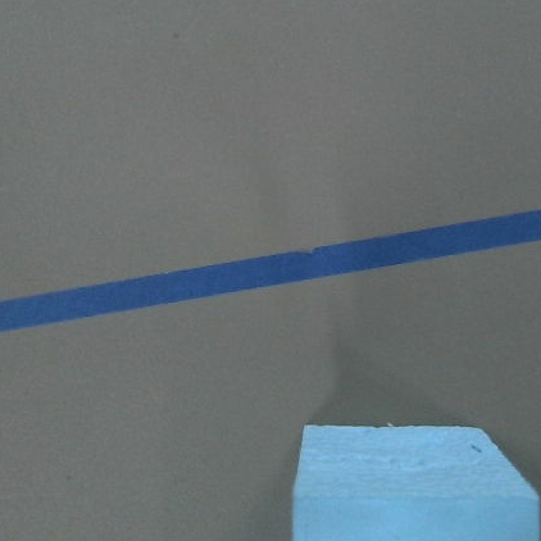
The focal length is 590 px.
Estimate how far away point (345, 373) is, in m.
0.20
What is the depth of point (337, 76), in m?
0.20
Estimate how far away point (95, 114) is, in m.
0.20
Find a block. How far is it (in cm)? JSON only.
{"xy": [371, 483], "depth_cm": 14.7}
